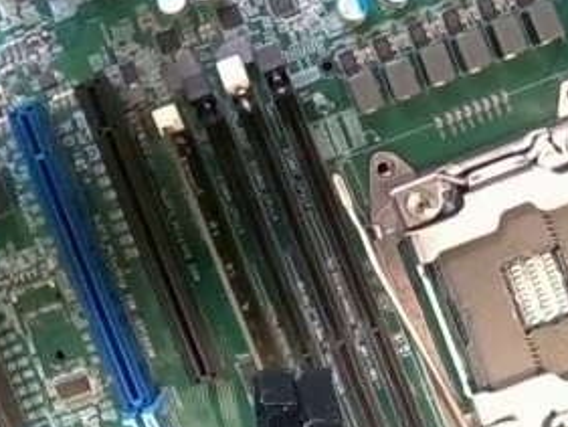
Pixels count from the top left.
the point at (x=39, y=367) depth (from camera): 231 mm
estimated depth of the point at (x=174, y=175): 225 mm
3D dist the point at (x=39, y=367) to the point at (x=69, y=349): 11 mm
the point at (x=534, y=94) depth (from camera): 223 mm
